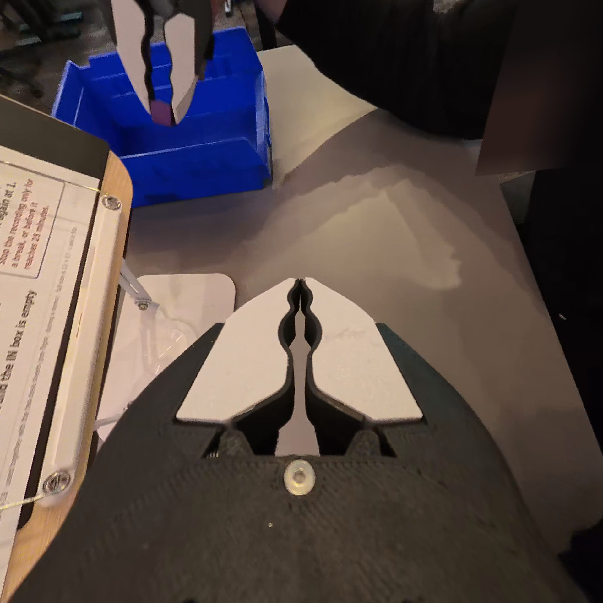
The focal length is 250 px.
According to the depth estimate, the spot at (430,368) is 8 centimeters from the camera.
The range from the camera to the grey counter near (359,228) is 37 centimeters.
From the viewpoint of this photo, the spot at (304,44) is 32 centimeters away.
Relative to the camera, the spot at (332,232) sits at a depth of 37 centimeters.
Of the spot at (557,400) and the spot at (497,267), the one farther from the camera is the spot at (497,267).
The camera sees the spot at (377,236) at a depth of 36 centimeters.
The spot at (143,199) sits 40 centimeters from the camera.
